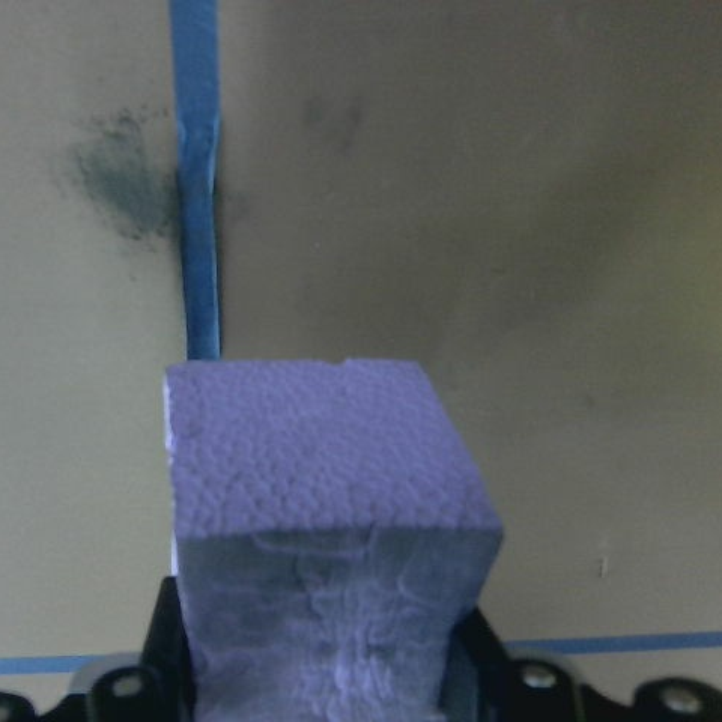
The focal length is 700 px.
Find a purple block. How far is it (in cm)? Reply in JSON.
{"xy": [337, 525], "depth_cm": 11.5}
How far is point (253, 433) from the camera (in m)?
0.14
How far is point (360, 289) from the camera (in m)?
0.18
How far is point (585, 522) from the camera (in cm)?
23.4
